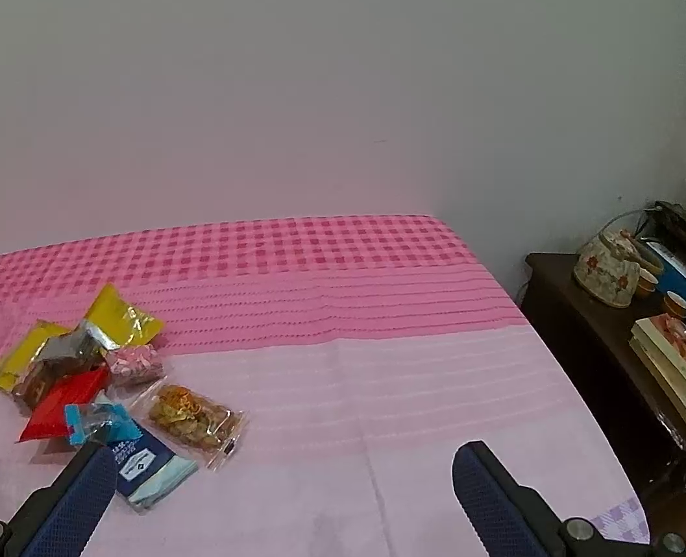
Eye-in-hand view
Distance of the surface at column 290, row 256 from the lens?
~52.8 centimetres

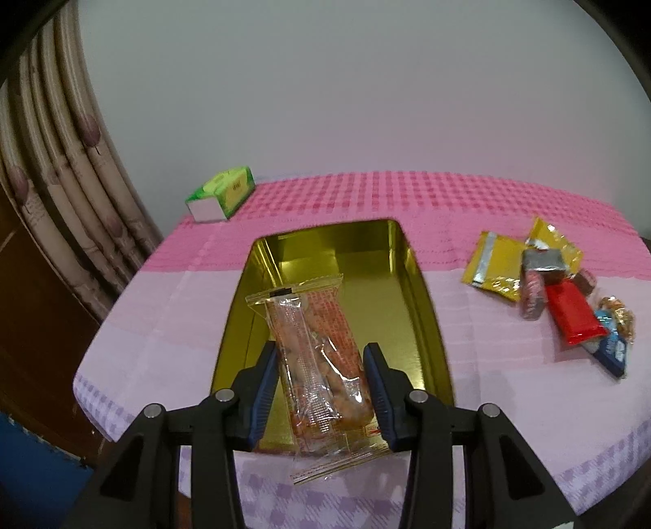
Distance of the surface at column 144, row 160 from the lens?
~57.3 centimetres

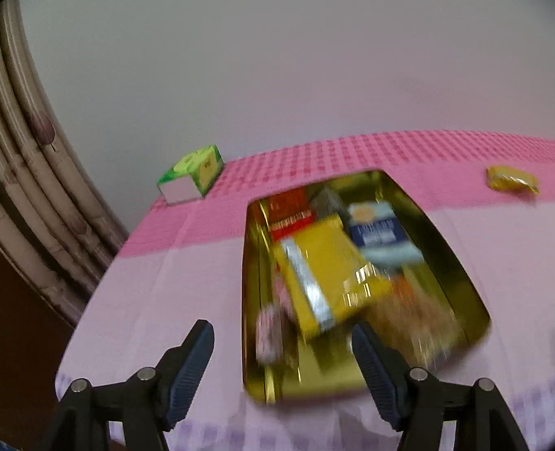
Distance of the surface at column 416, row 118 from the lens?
~46.6 centimetres

